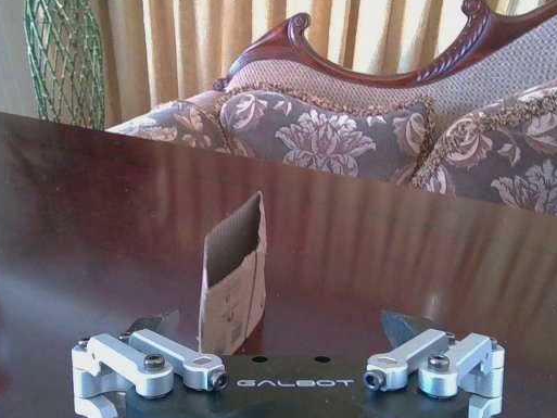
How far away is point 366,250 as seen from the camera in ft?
1.072

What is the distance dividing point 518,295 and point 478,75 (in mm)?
1298

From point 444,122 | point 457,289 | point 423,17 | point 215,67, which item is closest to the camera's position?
point 457,289

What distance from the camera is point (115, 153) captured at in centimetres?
48.2

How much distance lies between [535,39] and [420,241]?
1.288 metres

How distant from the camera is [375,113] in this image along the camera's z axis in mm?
1369

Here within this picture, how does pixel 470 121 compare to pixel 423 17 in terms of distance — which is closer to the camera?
pixel 470 121

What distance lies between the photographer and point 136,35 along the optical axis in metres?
2.403

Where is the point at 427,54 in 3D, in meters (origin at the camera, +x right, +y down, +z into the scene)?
(0.664, -0.690, 1.941)

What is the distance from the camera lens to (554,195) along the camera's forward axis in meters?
1.149

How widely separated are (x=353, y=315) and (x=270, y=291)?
2.16 inches

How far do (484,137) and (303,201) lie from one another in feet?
3.261

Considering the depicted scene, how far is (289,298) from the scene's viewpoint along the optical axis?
0.898 ft

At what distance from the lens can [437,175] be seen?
49.74 inches

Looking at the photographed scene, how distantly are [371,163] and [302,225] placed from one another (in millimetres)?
1041

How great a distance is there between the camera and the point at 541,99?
3.823 feet

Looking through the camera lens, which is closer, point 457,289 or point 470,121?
point 457,289

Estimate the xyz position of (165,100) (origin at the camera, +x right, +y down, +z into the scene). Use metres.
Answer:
(-0.665, -0.639, 2.486)

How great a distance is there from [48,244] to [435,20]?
1976mm

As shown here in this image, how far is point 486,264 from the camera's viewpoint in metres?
0.315

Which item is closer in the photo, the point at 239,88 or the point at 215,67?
the point at 239,88

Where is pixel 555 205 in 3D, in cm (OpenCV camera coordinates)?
(73.0, -0.8, 114.6)

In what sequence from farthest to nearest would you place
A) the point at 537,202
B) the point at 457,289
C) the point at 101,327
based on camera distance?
the point at 537,202
the point at 457,289
the point at 101,327
